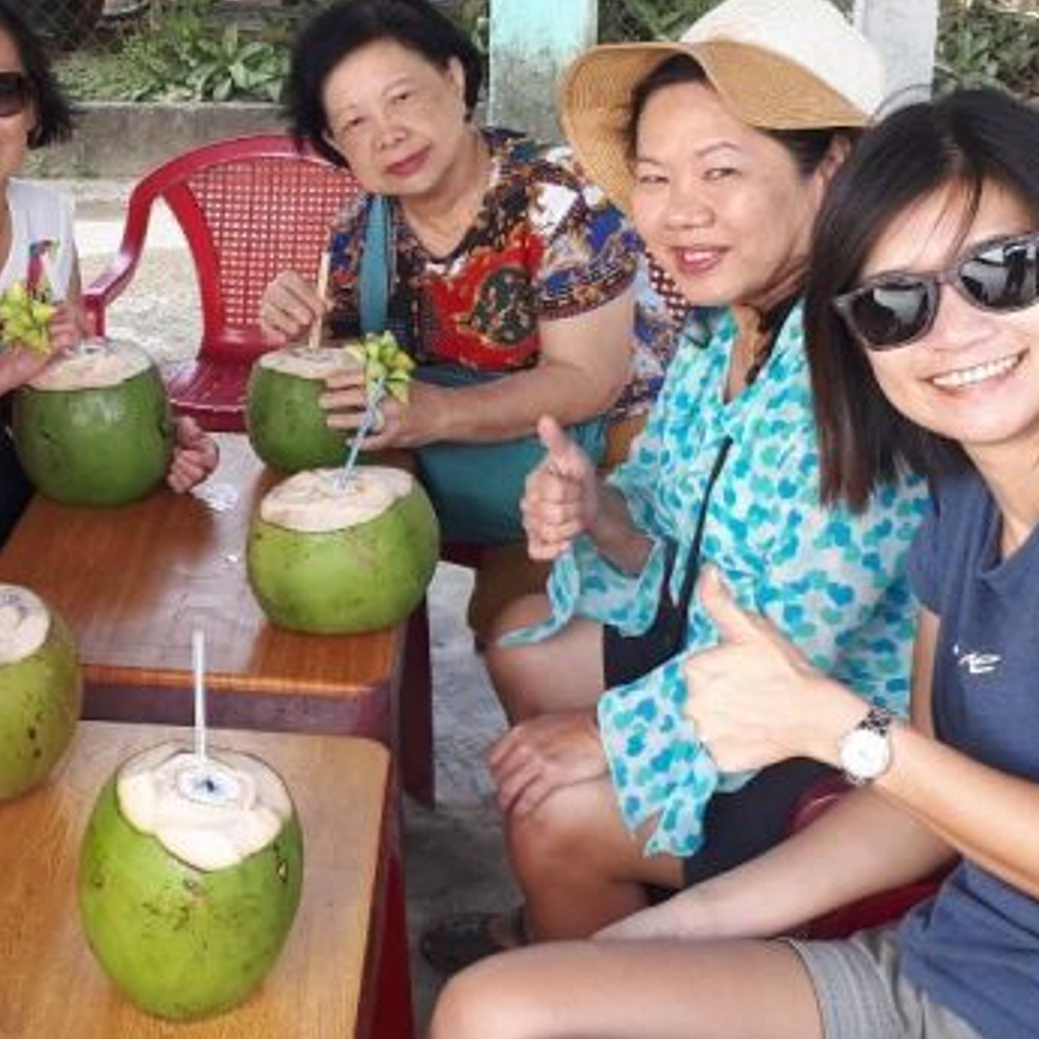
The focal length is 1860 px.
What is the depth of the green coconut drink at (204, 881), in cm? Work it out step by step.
Edge pixels: (185, 744), (185, 1020)
Real size ≈ 21.5 cm
Size in the image = 1020 − 744 = 276 px
Distance = focal length × real size ÷ size in the image = 1860 × 21.5 ÷ 276 = 144.9 cm
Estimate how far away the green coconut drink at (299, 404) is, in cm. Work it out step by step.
Edge pixels: (298, 347), (298, 473)
Real size ≈ 16.7 cm
Size in the image = 473 − 347 = 126 px
Distance = focal length × real size ÷ size in the image = 1860 × 16.7 ÷ 126 = 246.5 cm
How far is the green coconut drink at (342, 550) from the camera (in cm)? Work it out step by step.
Edge pixels: (244, 552), (441, 552)
Real size ≈ 22.0 cm
Size in the image = 441 − 244 = 197 px
Distance = focal length × real size ÷ size in the image = 1860 × 22.0 ÷ 197 = 207.7 cm
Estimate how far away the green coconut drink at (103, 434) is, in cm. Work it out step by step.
Edge pixels: (93, 340), (93, 507)
Real size ≈ 21.9 cm
Size in the image = 507 − 340 = 167 px
Distance = focal length × real size ÷ size in the image = 1860 × 21.9 ÷ 167 = 243.9 cm
